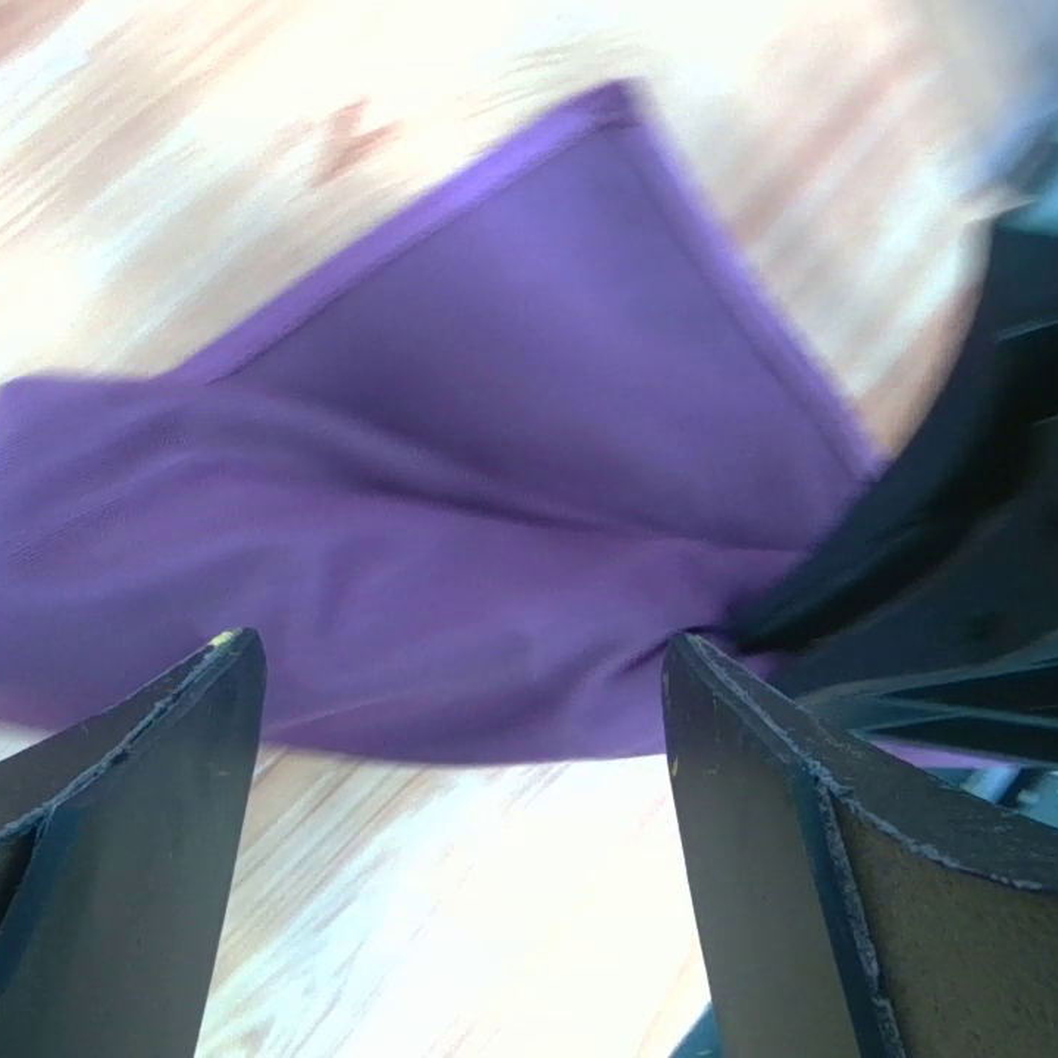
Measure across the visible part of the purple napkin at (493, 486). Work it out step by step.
Actual size: about 19.8 cm
Edges: (22, 725), (789, 338)
Size in the image = sqrt((789 - 22)^2 + (725 - 338)^2) = 859 px
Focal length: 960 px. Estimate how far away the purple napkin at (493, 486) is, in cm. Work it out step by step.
Distance = focal length * actual size / size in the image = 960 * 19.8 / 859 = 22.1 cm
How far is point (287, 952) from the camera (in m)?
0.200
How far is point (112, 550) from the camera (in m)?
0.194
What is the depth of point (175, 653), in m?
0.197
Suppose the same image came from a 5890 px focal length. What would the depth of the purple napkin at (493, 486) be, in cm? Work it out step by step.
Distance = focal length * actual size / size in the image = 5890 * 19.8 / 859 = 135.8 cm
